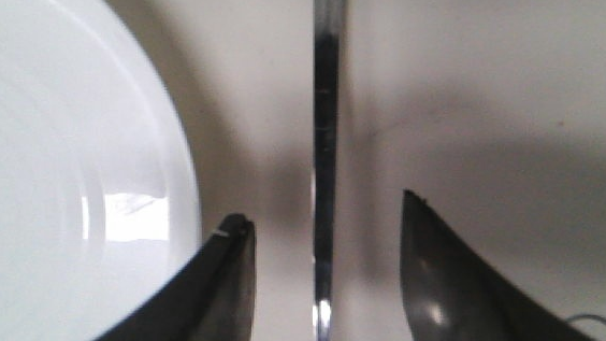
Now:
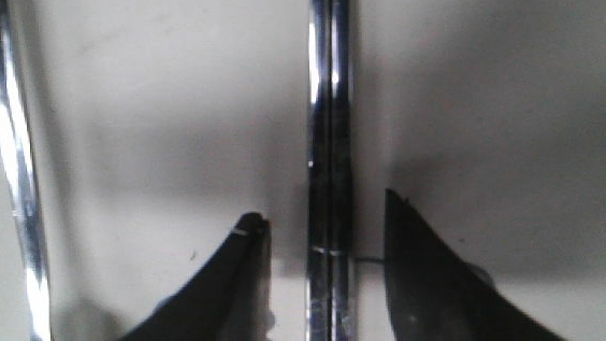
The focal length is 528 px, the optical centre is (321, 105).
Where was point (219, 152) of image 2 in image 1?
[468, 216]
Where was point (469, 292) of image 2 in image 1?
on the gripper
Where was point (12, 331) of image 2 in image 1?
out of view
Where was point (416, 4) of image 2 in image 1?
out of view
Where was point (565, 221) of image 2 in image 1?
out of view
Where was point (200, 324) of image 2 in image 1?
on the gripper
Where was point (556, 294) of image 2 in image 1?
out of view
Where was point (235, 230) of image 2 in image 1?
on the gripper
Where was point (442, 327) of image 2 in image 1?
on the gripper
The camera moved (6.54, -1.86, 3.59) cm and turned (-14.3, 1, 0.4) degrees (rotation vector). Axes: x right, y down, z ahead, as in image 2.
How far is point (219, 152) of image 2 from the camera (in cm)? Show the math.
In image 1: (468, 216)
Lens distortion: small
With the camera's turn undone = (468, 216) rotated by (14.3, -1, -0.4) degrees = (456, 81)
Shift in x = 456 - 219 = 237 px
Pixels from centre = 456 - 321 = 135 px
Depth = (focal length × move right - pixels from centre × move ahead) / shift = (528 × 6.54 - 135 × 3.59) / 237 = (3453.12 - 484.65) / 237 = 2968.47 / 237 = 12.5 cm
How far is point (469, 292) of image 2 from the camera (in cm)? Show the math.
In image 1: it moves with the camera, so can't triangulate
Depth ≈ 7.9 cm
